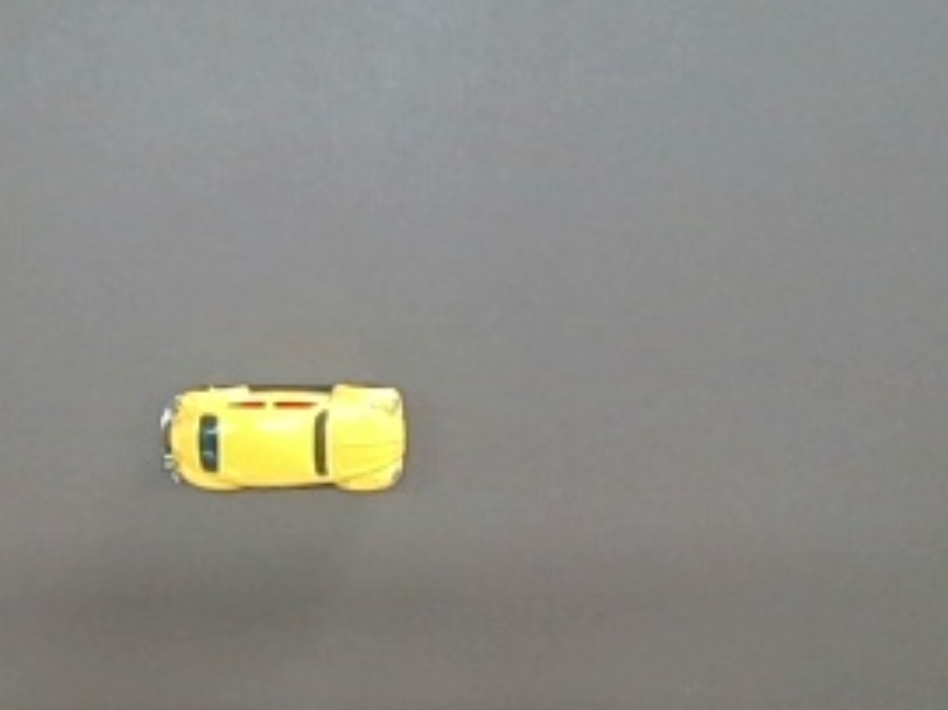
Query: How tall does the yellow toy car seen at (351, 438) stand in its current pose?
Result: The yellow toy car seen at (351, 438) rises 0.033 m from the table.
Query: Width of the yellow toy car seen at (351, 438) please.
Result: From the image, the width of the yellow toy car seen at (351, 438) is estimated at 0.043 m.
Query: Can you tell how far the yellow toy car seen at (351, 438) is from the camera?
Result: The yellow toy car seen at (351, 438) appears at a camera distance of 0.606 m.
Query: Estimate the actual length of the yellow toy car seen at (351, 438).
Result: The maximum extent of the yellow toy car seen at (351, 438) is roughly 0.109 m.
